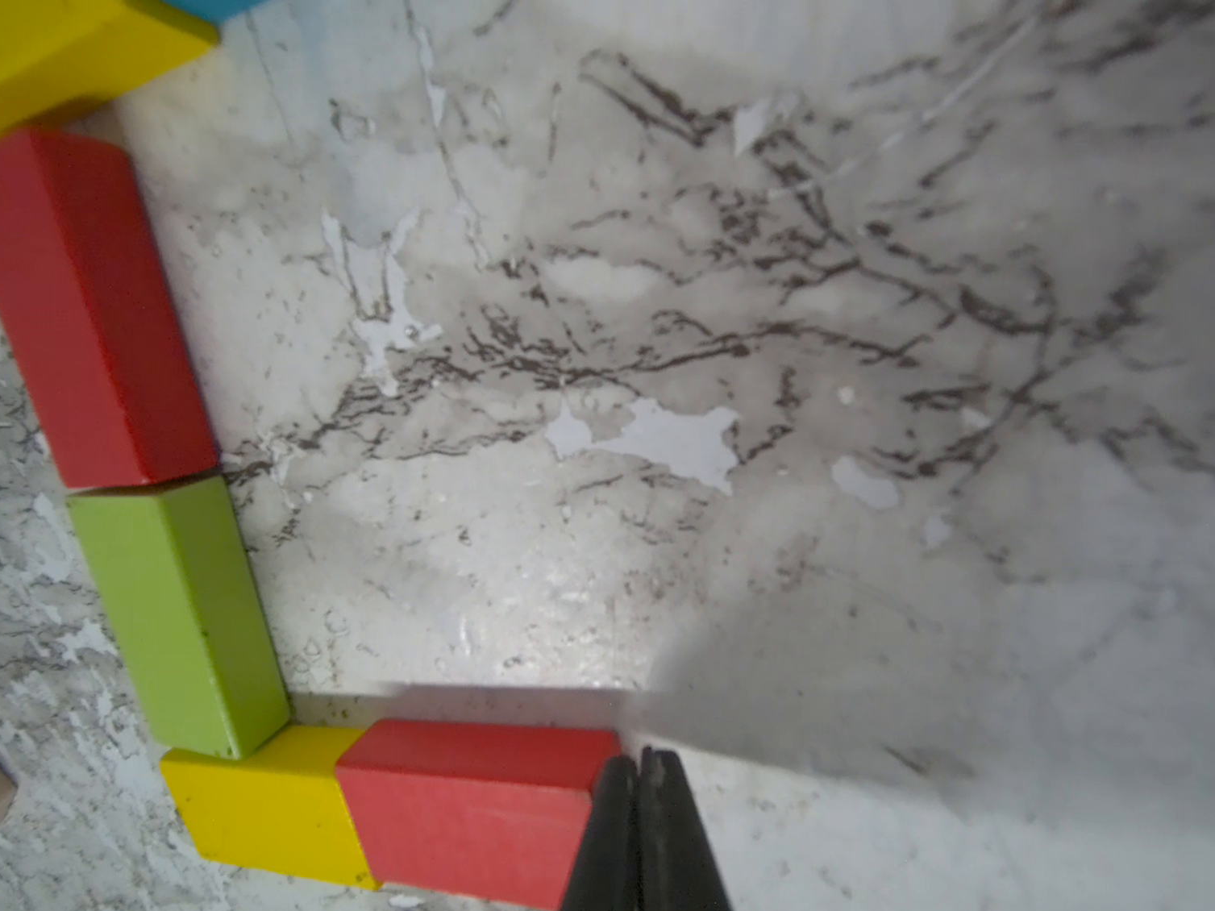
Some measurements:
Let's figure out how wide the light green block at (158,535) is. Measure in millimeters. The estimated width of the light green block at (158,535) is 33 mm.
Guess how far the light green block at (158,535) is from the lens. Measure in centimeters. The light green block at (158,535) sits 11.1 cm from the camera.
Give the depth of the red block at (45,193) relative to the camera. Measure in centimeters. The red block at (45,193) appears at a camera distance of 9.5 cm.
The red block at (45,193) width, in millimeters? The width across the red block at (45,193) works out to 31 mm.
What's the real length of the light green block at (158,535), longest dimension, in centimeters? The overall length of the light green block at (158,535) works out to 6.0 cm.
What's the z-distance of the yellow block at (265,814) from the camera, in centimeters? Seen from the camera, the yellow block at (265,814) lies at a depth of 12.7 cm.
